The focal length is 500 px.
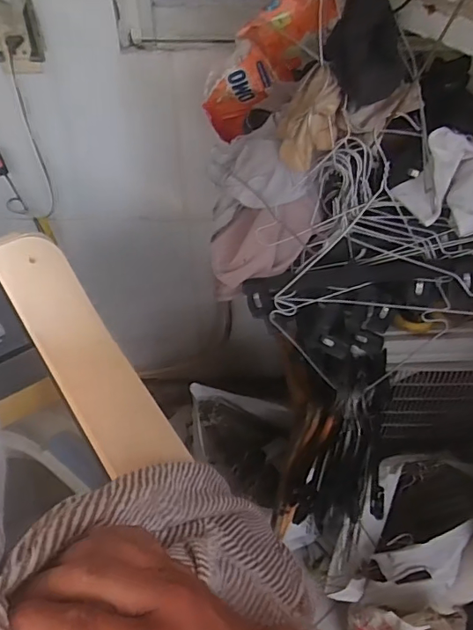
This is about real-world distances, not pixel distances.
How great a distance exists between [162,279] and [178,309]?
0.10m

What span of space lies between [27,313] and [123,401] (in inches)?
5.97

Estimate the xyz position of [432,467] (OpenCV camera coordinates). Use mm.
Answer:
(422, 330, 1072)

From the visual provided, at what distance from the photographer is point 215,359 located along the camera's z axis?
4.758 feet

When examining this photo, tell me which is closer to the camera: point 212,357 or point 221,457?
point 221,457

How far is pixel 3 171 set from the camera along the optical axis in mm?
1005

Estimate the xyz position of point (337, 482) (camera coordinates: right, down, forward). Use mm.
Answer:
(152, 252, 745)

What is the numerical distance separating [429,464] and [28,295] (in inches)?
34.69

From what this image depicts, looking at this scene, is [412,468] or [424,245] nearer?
[424,245]

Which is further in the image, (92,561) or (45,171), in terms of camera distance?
(45,171)

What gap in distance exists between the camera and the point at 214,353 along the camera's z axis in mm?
1444

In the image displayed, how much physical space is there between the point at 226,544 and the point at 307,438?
416 millimetres

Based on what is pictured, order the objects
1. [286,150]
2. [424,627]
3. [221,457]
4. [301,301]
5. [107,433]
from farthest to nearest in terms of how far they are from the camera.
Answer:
[221,457], [424,627], [301,301], [286,150], [107,433]

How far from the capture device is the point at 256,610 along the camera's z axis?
1.242 feet

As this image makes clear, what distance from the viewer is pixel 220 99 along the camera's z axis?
2.708 feet

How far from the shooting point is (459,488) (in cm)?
112.8

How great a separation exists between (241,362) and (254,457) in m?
0.31

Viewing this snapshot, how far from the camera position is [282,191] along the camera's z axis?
64.5 cm

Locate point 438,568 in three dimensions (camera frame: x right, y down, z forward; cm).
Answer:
(40.8, 51.4, 99.9)

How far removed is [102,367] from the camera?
578mm

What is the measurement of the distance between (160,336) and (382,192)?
0.93 m

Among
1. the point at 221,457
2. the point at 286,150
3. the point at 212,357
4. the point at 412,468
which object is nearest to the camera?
the point at 286,150

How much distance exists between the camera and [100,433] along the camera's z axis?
1.776 feet
